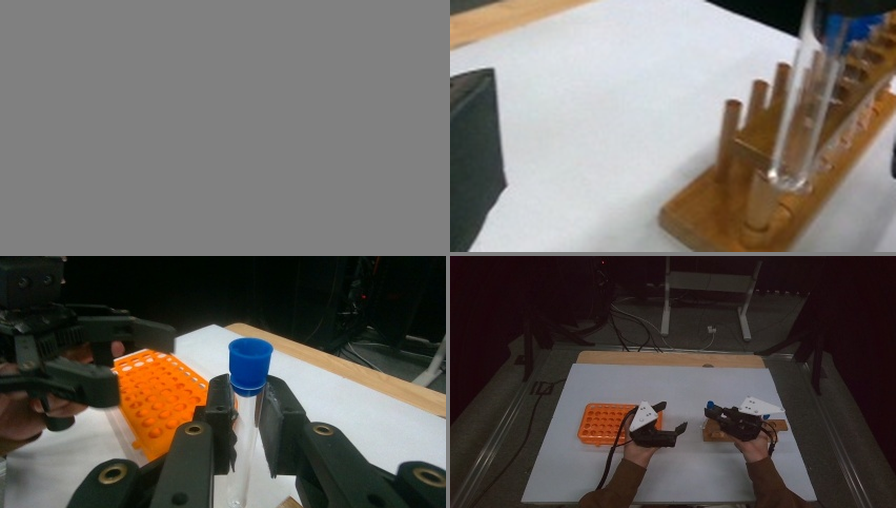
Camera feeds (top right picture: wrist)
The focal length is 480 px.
Measured in 3D, the distance from the surface at (627,237) to the wooden rack at (738,248) is 2.5 inches.
Comparing the surface at (691,158) with the wooden rack at (738,248), the nearer to the camera is the wooden rack at (738,248).
Comparing the surface at (592,84) and the surface at (477,149), the smaller distance from the camera belongs to the surface at (477,149).
A string stretched from the surface at (592,84) to the surface at (656,47) would measure 3.7 inches.
In camera coordinates, the surface at (627,237) has a depth of 11.1 inches.
The camera is separated from the surface at (515,56) by 16.6 inches.
Between the surface at (652,104) and the surface at (656,47), the nearer to the camera turns out to be the surface at (652,104).
